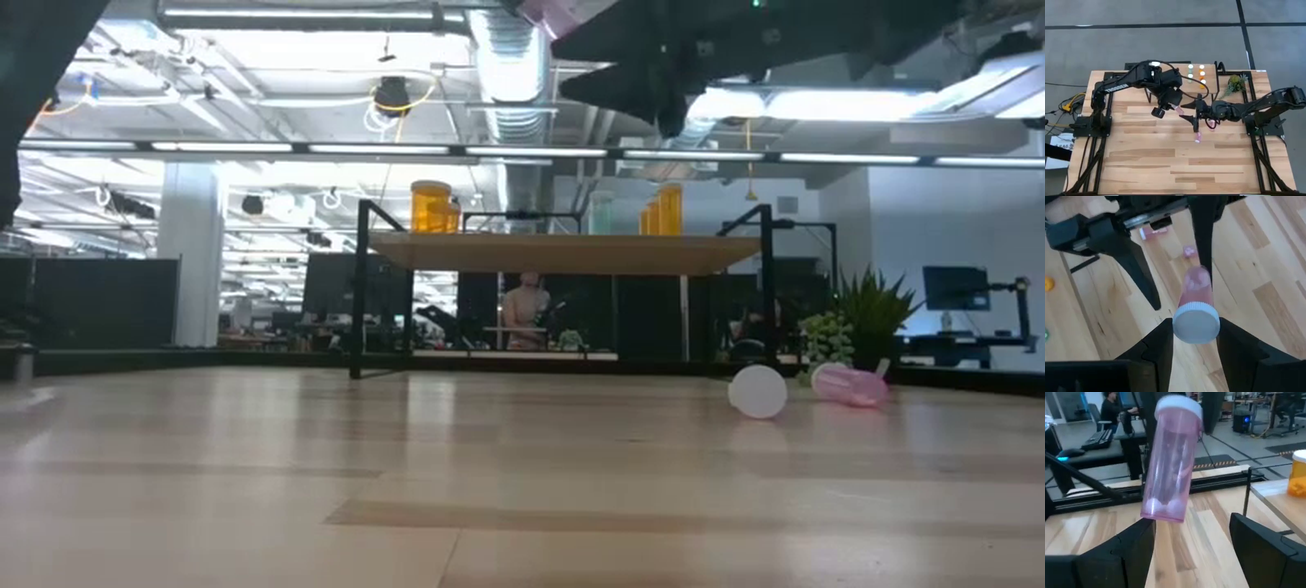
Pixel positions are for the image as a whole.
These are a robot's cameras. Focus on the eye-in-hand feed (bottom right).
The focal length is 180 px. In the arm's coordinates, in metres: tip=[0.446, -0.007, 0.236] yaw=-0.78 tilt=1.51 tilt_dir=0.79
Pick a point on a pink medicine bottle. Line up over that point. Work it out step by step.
Pink medicine bottle: at (1170, 463)
Spot straight below the gripper: (1194, 520)
Gap right in the image ≈ -0.011 m
Gap up in the image ≈ -0.006 m, after correcting for the viewing angle (in raw pixels, the point is above the landing spot)
Image right, in the arm's axes = (cos(yaw), sin(yaw)) = (cos(-0.78), sin(-0.78)) = (0.711, -0.703)
Image up, in the arm's axes = (-sin(yaw), cos(yaw)) = (0.703, 0.711)
Move = gap right · image right + gap up · image up = -0.011 · (0.711, -0.703) + (-0.006) · (0.703, 0.711) = (-0.012, 0.003) m
New position = tip + move = (0.446, -0.007) + (-0.012, 0.003) = (0.434, -0.004) m
Distance to move = √((-0.012)² + 0.003²) = 0.012 m
Already lined up (within 0.02 m)? 0.012 < 0.02, so yes
